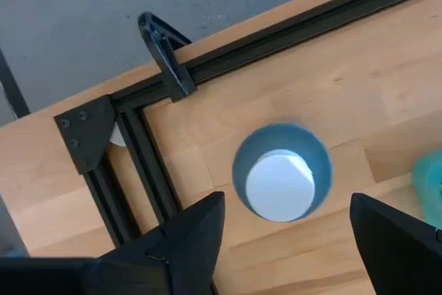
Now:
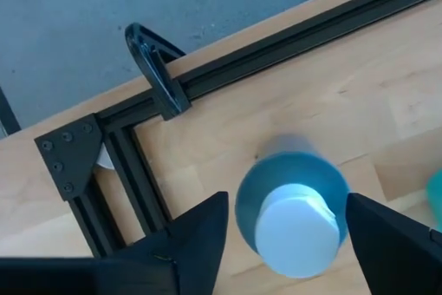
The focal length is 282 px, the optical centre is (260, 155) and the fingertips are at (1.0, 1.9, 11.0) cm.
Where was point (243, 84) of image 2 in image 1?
[246, 70]
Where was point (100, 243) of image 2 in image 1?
[111, 215]
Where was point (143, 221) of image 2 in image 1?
[151, 196]
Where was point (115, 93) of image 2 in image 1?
[128, 76]
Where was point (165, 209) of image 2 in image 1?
[171, 186]
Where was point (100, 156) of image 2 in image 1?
[113, 134]
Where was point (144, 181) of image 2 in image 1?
[152, 159]
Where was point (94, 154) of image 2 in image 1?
[107, 132]
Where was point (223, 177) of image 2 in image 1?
[224, 157]
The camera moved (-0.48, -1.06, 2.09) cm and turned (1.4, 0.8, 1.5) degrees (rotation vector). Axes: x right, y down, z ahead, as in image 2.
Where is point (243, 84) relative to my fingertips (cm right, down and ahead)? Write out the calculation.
In image 1: (246, 70)
Lens distortion: small
With the camera's turn undone = (246, 70) rotated by (-1.4, -0.8, -1.5) degrees = (240, 78)
Parallax in y = 78 - 84 = -6 px, too small to triangulate
Depth ≈ 24.4 cm
Right of the camera = (x - centre x) × depth / focal length = (243 - 260) × 24.4 / 282 = -1.5 cm
Down from the camera = (y - centre y) × depth / focal length = (84 - 155) × 24.4 / 282 = -6.1 cm
From the fingertips = (right, down, depth) - fingertips = (-1.5, -6.1, 24.4) - (1.0, 1.9, 11.0) = (-2.5, -8.0, 13.4) cm
Would the fingertips close on that exact spot? no
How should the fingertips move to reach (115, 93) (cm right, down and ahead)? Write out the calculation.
In image 1: (128, 76)
Lens distortion: small
With the camera's turn undone = (128, 76) rotated by (-1.4, -0.8, -1.5) degrees = (122, 86)
Parallax in x = 122 - 115 = 7 px, too small to triangulate
Depth ≈ 25.2 cm
Right of the camera ≈ -13.1 cm
Down from the camera ≈ -5.6 cm
From the fingertips = (right, down, depth) - fingertips = (-13.1, -5.6, 25.2) - (1.0, 1.9, 11.0) = (-14.1, -7.5, 14.2) cm
Would the fingertips close on that exact spot? no
